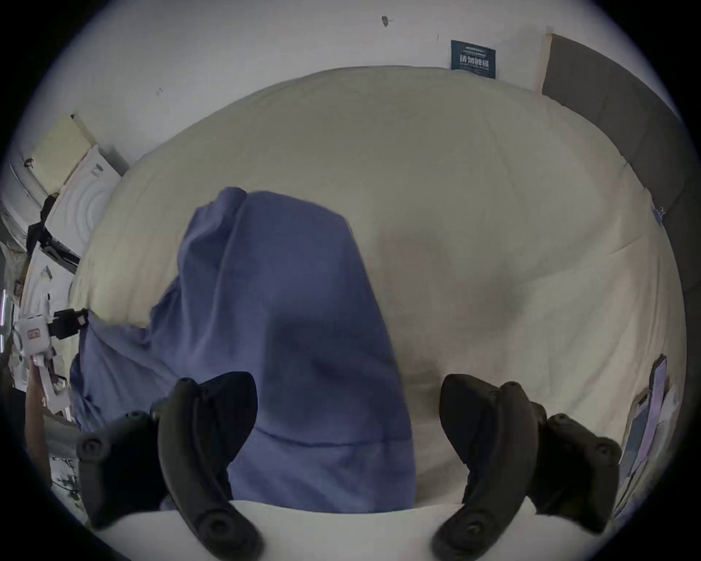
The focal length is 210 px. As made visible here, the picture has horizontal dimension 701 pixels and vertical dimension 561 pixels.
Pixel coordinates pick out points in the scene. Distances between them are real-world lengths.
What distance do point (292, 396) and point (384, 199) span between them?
0.170 metres

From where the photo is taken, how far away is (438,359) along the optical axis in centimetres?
10.2

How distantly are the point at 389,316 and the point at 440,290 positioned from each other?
3.5cm

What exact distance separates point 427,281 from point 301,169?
159 millimetres

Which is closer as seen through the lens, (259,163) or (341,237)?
(341,237)

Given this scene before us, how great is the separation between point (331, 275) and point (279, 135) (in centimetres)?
22.3

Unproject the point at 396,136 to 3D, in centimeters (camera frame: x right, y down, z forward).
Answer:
(5.0, -15.8, 18.7)

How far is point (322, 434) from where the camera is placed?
0.426ft

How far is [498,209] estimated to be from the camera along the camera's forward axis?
5.14 inches

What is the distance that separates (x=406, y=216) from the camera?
0.461ft

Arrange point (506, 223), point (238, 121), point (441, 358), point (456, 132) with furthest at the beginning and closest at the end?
point (238, 121) > point (456, 132) > point (506, 223) > point (441, 358)

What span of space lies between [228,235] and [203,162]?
0.187 metres

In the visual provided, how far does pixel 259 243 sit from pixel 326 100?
11.62 inches

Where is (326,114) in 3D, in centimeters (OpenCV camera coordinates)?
(-3.5, -24.5, 24.0)

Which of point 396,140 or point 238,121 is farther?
point 238,121

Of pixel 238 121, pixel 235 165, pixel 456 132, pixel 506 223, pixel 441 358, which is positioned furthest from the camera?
pixel 238 121

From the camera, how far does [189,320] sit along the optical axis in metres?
0.179

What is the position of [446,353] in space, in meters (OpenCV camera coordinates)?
(0.053, 0.040, 0.102)

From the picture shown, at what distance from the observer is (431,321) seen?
11.1 cm

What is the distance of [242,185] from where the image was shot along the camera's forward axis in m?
0.191

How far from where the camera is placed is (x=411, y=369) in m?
0.103

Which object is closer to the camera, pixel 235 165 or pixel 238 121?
pixel 235 165

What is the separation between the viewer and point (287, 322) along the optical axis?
167 mm
